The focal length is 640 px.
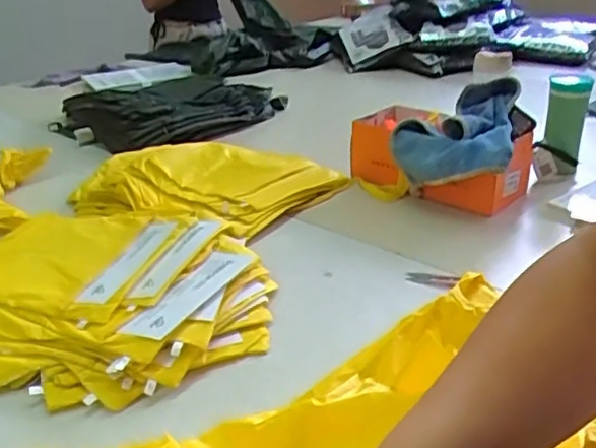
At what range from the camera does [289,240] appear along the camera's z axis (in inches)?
42.36

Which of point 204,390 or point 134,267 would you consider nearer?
point 204,390

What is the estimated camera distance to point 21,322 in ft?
2.599

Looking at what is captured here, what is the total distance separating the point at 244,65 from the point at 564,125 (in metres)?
1.573

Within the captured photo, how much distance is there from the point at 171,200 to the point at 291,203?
224 mm

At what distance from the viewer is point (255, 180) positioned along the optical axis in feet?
4.135

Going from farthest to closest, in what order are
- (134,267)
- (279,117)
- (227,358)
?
(279,117)
(134,267)
(227,358)

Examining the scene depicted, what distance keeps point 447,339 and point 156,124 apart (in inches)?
41.20

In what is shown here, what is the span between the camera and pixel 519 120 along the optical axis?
1.260m

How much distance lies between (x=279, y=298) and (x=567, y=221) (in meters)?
0.574

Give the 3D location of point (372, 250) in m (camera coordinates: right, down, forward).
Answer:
(0.124, 0.044, 1.074)

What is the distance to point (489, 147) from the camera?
1136mm

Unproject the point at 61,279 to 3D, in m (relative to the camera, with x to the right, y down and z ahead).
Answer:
(-0.324, 0.076, 0.872)

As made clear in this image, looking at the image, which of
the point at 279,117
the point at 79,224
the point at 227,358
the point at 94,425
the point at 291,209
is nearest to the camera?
the point at 94,425

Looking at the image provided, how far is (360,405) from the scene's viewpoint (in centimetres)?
56.9

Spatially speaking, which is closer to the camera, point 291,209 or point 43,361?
point 43,361

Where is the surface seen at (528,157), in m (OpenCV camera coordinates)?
(0.451, -0.129, 1.256)

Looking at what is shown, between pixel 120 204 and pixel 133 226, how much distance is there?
10.3 centimetres

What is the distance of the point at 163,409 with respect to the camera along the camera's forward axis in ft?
2.340

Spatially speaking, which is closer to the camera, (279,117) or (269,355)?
(269,355)

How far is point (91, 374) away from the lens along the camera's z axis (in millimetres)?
726

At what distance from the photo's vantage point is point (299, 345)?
81.2 centimetres

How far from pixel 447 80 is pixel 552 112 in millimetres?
1263
